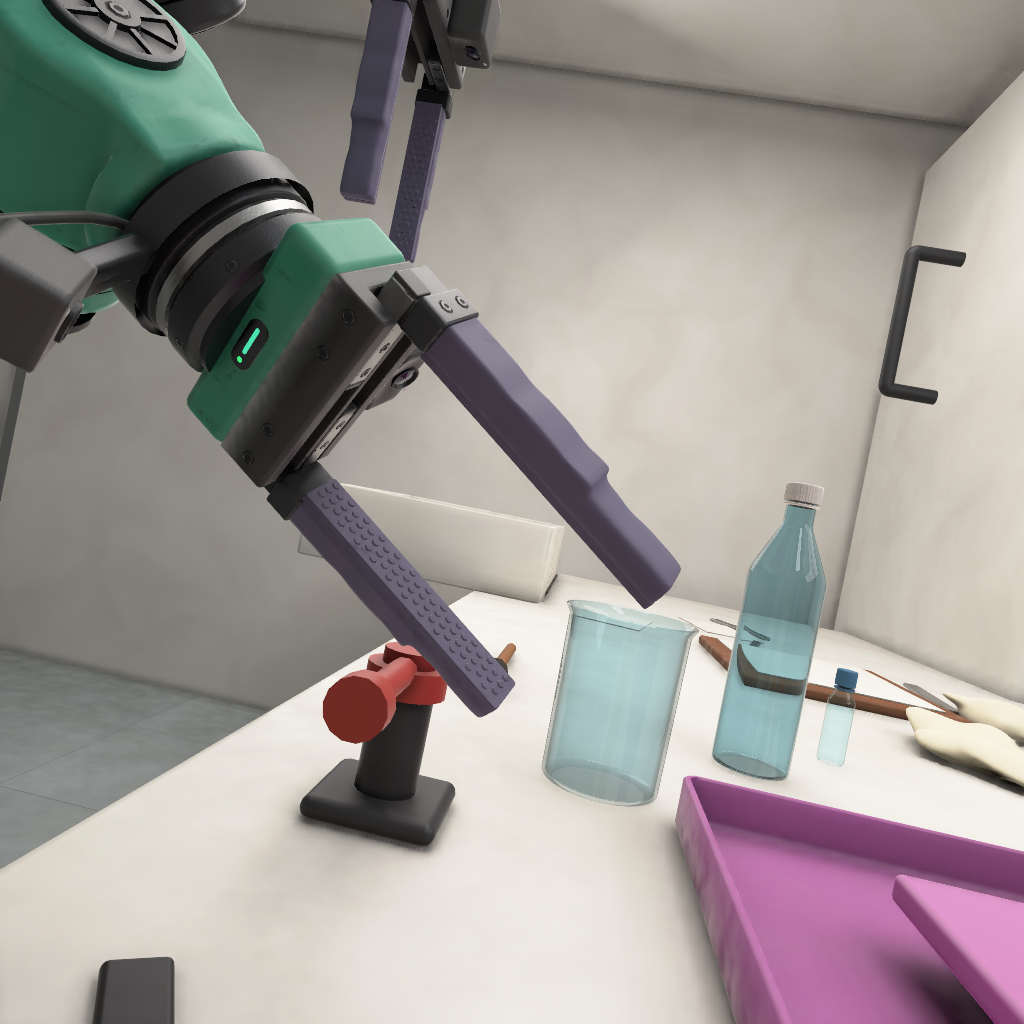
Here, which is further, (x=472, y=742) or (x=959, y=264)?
(x=959, y=264)

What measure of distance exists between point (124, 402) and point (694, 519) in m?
2.316

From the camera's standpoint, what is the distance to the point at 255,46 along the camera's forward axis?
10.010ft

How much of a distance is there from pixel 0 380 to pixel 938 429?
3.522m

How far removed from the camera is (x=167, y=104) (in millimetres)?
226

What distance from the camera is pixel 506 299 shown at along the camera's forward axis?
293.5cm

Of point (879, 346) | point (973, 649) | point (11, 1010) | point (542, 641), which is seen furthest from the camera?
point (879, 346)

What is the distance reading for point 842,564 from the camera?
2.798 metres

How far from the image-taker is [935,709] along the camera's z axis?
1125mm

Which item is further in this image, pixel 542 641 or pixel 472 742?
pixel 542 641

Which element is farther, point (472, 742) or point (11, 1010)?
point (472, 742)

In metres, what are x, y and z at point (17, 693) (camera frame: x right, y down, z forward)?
(-1.727, 0.634, 2.650)

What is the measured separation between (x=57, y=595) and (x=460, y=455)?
174.8cm

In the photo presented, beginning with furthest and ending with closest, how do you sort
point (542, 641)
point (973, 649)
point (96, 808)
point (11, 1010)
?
point (96, 808), point (973, 649), point (542, 641), point (11, 1010)

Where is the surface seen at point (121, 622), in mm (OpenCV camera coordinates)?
(-1575, 446, 3060)

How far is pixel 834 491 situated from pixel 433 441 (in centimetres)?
151.8

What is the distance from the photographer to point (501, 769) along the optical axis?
1.803ft

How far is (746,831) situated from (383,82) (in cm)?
49.6

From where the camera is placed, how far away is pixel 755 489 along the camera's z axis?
2833 mm

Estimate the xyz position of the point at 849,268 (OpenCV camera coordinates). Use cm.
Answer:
(125.2, -90.3, 281.5)

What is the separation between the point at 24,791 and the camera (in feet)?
6.475

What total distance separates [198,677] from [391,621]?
3074 millimetres

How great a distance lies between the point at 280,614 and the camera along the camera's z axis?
9.835ft
